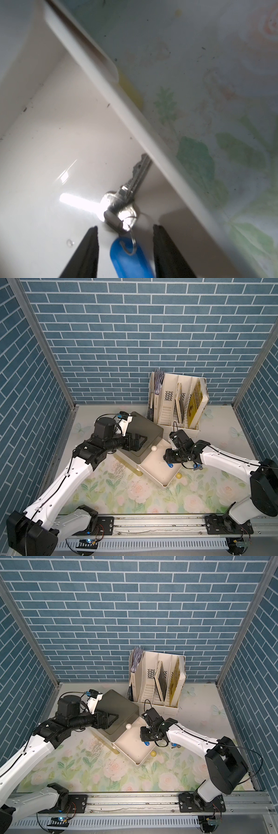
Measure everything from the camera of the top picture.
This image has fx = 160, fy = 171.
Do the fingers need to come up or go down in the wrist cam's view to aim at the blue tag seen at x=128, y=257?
down
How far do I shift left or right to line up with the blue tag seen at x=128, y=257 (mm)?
4mm to the right
